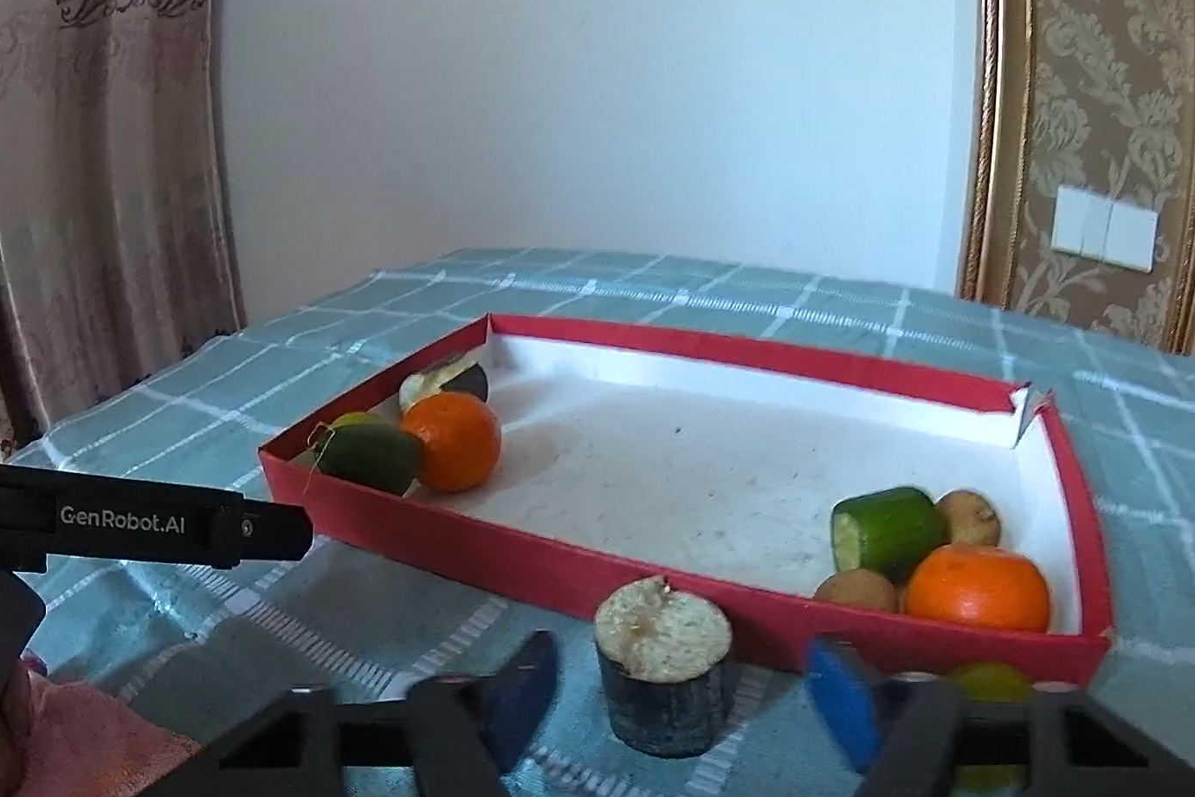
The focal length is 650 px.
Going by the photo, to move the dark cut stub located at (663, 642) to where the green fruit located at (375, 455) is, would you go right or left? left
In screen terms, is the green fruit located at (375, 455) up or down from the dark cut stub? up
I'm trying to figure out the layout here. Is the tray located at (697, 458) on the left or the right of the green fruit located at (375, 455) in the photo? right
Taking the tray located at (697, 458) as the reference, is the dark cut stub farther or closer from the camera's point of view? closer
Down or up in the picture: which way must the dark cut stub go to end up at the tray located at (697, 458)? up
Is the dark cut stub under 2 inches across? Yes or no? yes
